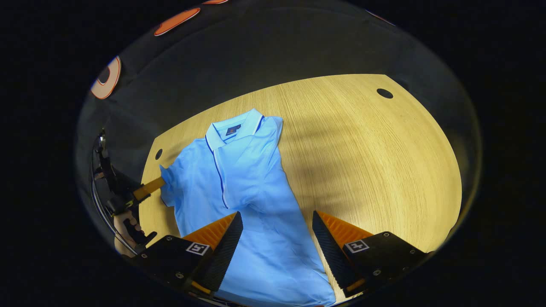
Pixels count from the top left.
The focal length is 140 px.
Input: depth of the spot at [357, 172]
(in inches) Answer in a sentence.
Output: Looking through the camera, the spot at [357, 172] is about 7.4 in away.
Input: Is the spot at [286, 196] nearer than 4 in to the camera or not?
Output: no
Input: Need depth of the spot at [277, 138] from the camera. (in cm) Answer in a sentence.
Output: The estimated depth of the spot at [277, 138] from the camera is 25.1 cm.
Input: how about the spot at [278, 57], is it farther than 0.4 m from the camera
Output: no
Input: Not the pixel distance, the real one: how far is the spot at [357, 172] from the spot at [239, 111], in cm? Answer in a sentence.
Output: Going straight from the spot at [357, 172] to the spot at [239, 111] covers 32.3 cm.
